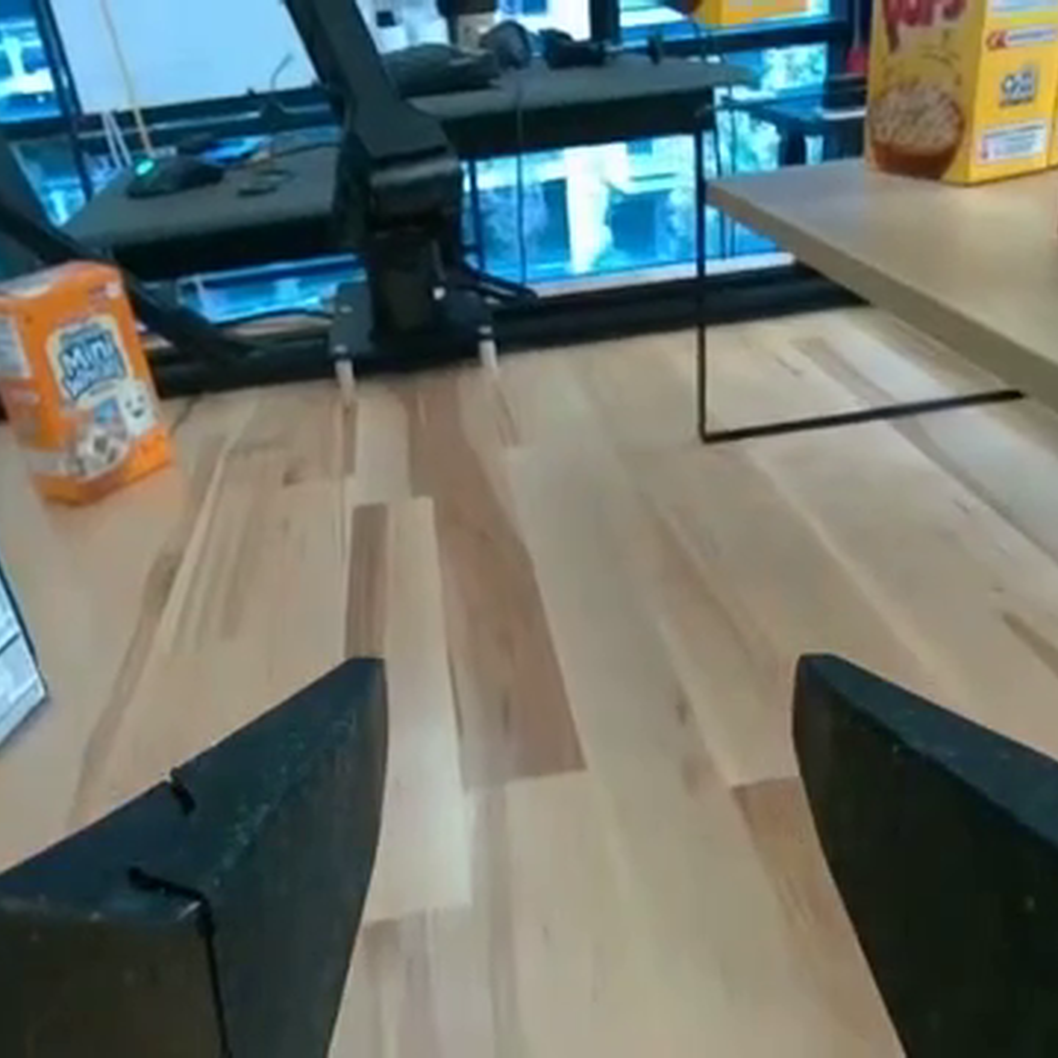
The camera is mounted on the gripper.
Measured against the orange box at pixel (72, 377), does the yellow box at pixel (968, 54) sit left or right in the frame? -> Right
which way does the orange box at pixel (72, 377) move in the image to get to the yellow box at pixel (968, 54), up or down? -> Up
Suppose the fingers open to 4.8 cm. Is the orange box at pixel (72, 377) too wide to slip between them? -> Yes
